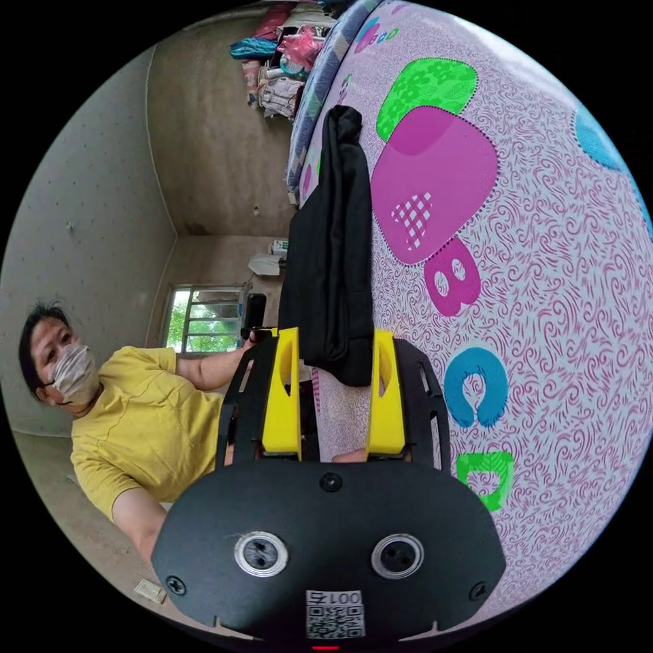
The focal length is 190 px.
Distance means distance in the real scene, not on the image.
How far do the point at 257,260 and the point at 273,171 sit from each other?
1.594 metres

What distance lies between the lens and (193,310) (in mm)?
3328

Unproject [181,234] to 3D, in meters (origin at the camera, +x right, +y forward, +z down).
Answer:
(-3.393, 3.359, -2.344)

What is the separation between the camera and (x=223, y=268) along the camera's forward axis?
11.456 feet

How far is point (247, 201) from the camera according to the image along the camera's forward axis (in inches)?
114.53

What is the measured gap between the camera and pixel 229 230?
353.9 cm

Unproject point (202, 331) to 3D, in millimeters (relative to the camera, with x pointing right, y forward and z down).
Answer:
(-2430, 3284, -55)

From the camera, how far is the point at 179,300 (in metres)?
3.268

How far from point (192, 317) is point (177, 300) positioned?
0.573 m

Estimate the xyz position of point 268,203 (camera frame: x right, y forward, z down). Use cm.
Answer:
(-110.1, 303.2, -246.8)

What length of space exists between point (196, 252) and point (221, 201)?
132.7cm

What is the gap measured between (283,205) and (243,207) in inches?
31.22

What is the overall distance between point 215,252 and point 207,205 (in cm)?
102.9

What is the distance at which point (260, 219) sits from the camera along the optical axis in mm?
3390

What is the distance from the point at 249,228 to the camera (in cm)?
358.4

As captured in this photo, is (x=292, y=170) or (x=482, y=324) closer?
(x=482, y=324)

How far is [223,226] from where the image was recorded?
341.2 cm

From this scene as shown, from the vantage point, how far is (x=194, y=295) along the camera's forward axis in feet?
11.073

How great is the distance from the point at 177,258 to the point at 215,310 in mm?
1663
